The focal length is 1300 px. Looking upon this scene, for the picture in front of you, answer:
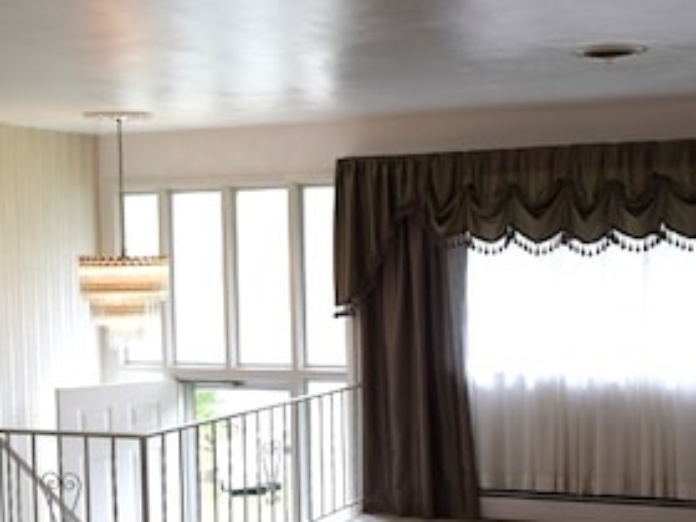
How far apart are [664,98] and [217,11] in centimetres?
332

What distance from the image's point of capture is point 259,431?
7.46m

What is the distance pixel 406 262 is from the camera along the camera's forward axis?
7.38 metres

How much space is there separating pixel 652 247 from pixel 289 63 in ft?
8.29

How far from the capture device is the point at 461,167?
7.20 m

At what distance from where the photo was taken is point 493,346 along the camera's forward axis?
7319 mm

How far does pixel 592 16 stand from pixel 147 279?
3420 millimetres

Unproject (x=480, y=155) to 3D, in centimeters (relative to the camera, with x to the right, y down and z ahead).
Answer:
(73, -57, 717)

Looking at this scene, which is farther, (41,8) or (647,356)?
(647,356)

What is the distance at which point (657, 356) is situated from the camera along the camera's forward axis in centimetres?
692

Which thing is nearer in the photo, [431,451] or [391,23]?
[391,23]

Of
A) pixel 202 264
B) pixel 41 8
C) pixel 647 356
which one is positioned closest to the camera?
pixel 41 8

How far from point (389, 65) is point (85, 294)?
2485 millimetres

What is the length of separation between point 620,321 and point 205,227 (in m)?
2.72

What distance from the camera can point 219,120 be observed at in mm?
7603

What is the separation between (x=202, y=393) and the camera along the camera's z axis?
8.36 meters

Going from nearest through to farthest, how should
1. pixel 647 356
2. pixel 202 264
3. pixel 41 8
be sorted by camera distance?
pixel 41 8 → pixel 647 356 → pixel 202 264

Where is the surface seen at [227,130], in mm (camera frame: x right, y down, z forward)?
(-733, -789, 8025)

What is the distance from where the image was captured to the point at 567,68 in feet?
18.1

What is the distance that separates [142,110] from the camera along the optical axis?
6.98 meters

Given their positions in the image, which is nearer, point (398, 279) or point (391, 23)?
point (391, 23)

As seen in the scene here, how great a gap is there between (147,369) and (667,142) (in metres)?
3.60

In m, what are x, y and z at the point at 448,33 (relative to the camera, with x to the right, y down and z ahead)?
(0.35, -0.78, 4.57)
